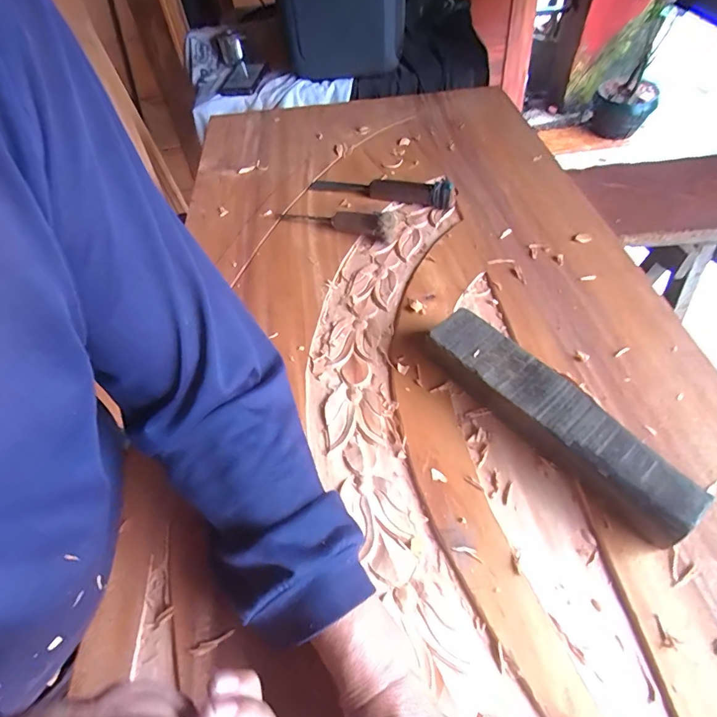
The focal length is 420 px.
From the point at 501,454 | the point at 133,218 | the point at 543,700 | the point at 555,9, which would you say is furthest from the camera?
the point at 555,9

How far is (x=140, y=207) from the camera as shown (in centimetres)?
22.5

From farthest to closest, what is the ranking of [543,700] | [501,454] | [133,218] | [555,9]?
[555,9] > [501,454] > [543,700] > [133,218]

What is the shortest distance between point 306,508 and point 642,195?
708mm

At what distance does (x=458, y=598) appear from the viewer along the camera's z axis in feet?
1.043

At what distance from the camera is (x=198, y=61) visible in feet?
3.370

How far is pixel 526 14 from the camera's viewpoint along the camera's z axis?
5.240ft

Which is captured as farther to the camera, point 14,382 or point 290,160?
point 290,160

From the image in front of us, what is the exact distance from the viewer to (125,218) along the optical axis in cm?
21.8

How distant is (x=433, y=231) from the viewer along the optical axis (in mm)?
586

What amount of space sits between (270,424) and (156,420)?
0.249 ft

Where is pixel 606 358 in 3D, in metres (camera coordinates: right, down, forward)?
(0.262, 0.001, 0.439)

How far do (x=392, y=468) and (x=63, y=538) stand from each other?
249 mm

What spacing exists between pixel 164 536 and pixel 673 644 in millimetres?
396

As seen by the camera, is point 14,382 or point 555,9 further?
point 555,9

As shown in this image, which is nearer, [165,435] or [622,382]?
[165,435]

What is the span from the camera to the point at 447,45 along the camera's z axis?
95.3 centimetres

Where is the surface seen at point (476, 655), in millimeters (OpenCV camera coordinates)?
(84, 212, 295)

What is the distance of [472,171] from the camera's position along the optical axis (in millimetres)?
673

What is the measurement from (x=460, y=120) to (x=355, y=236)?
1.216 feet

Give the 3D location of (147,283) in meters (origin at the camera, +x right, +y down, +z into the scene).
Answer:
(-0.118, -0.042, 0.234)

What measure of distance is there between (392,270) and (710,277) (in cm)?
65.0

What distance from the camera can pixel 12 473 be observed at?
0.201 meters
